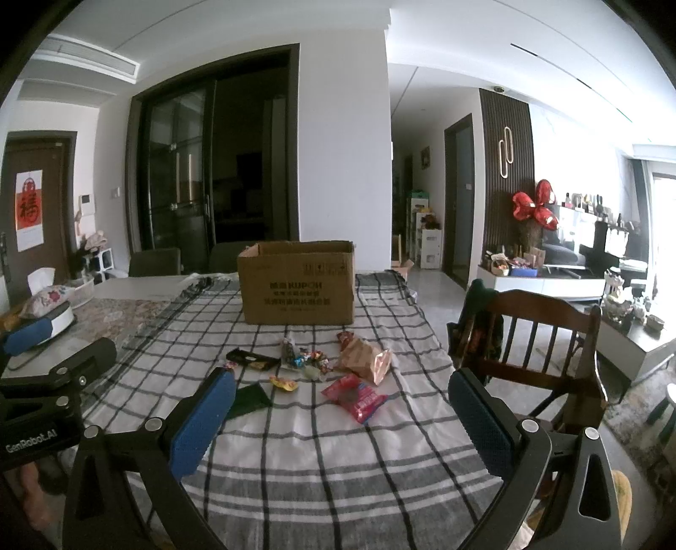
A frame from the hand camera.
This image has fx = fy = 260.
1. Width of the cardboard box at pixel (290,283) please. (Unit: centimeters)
22.9 centimeters
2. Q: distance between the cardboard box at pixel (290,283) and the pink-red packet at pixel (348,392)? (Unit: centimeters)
25.4 centimeters
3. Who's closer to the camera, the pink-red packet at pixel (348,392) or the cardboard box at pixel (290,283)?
The pink-red packet
